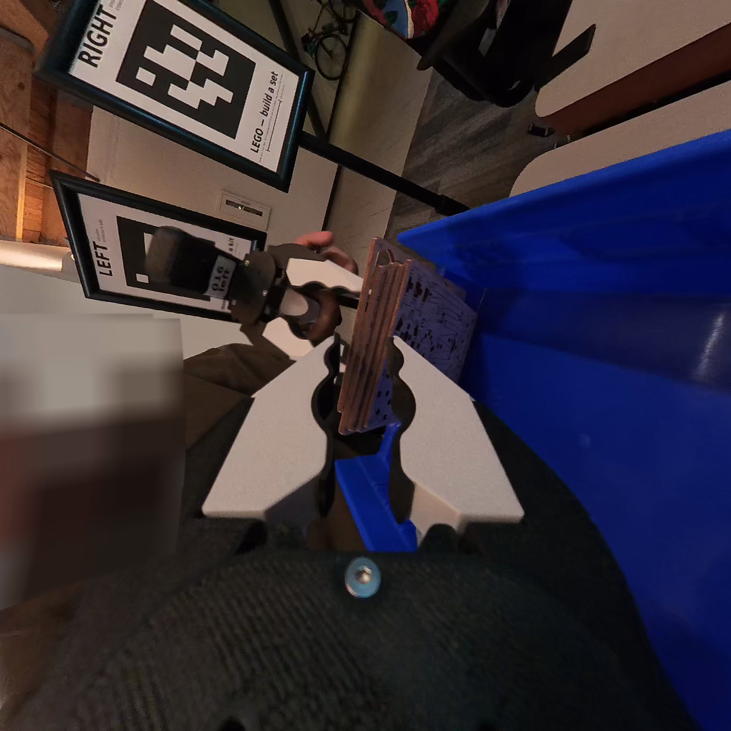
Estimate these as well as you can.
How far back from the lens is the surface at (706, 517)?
Roughly 0.134m

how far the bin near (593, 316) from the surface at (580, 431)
Roughly 0.072m

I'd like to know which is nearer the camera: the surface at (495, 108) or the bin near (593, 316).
The bin near (593, 316)

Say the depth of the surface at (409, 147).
Roughly 2.410m

